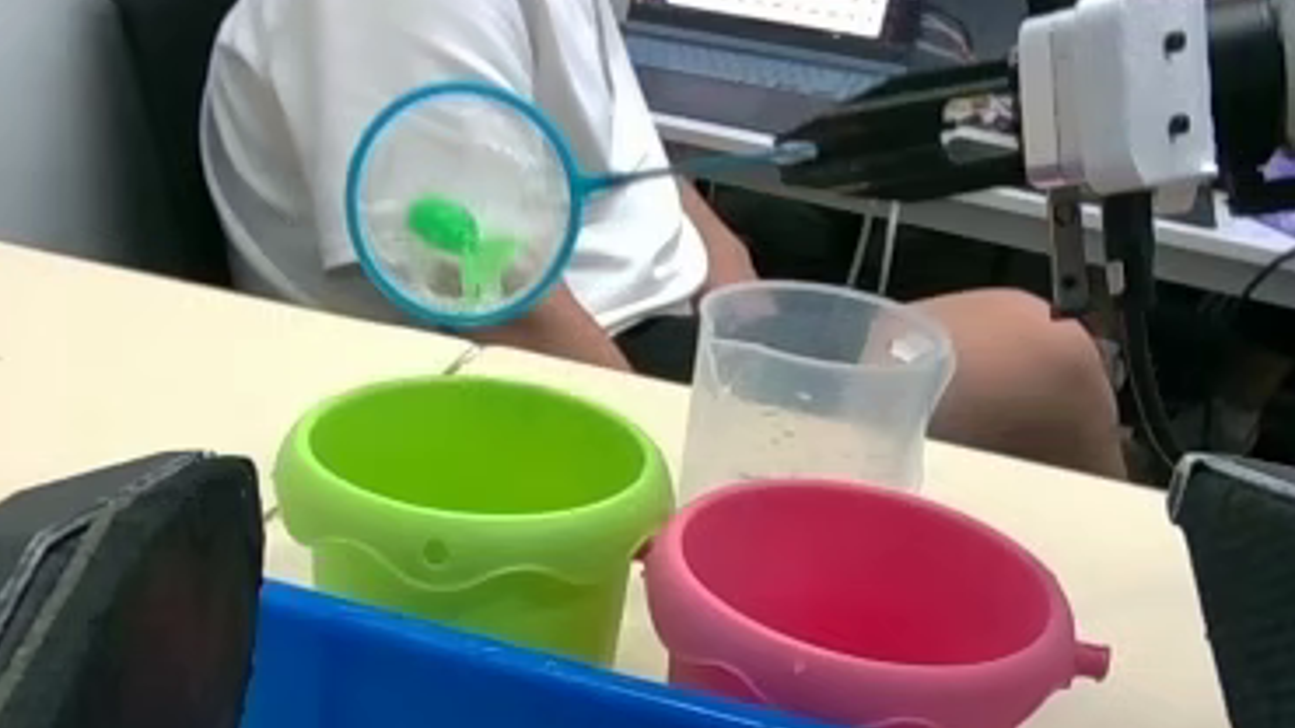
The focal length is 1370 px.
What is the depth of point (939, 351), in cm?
40.0
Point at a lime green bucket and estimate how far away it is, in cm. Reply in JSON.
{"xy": [460, 467], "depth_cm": 43.7}
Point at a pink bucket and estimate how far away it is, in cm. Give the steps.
Pixel: (831, 600)
Opposite edges: (676, 516), (1028, 718)
Span in pixels = sqrt((1028 - 676)^2 + (718 - 516)^2) = 406 px
Actual span ≈ 10.7 cm
Depth = focal length * actual span / span in pixels = 1370 * 10.7 / 406 = 36.1 cm
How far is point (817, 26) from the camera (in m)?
1.46
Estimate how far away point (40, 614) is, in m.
0.07
